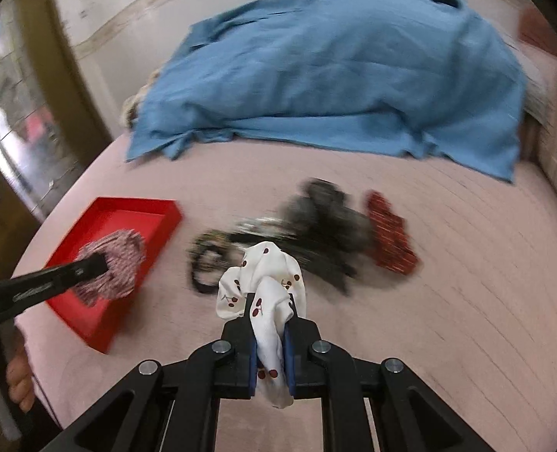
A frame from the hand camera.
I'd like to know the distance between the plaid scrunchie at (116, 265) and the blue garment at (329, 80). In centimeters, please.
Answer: 45.0 cm
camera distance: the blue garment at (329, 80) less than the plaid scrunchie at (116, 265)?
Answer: no
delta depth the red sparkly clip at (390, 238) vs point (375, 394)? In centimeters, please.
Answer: 14.9 cm
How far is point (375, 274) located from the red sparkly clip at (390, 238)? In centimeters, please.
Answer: 5.0 cm
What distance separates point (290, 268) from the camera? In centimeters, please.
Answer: 12.9 cm
